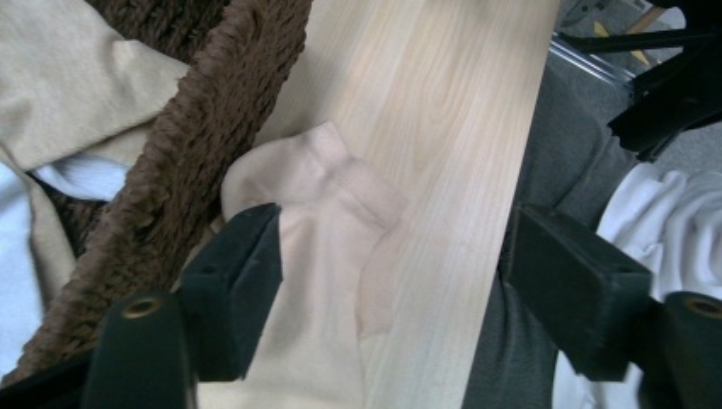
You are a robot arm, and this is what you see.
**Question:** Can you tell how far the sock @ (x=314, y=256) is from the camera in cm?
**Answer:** 20.5 centimetres

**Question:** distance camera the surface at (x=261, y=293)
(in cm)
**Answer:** 8.5 centimetres

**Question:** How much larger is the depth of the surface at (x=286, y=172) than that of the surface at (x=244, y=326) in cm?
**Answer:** 13.5 centimetres

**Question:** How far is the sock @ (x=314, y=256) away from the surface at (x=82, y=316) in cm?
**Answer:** 12.9 centimetres

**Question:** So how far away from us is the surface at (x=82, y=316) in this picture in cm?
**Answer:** 8.1 centimetres

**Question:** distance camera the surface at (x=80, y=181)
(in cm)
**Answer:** 16.8 centimetres

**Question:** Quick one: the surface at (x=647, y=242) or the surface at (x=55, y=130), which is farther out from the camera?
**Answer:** the surface at (x=647, y=242)

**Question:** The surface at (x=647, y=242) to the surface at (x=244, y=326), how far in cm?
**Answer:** 34.8 centimetres

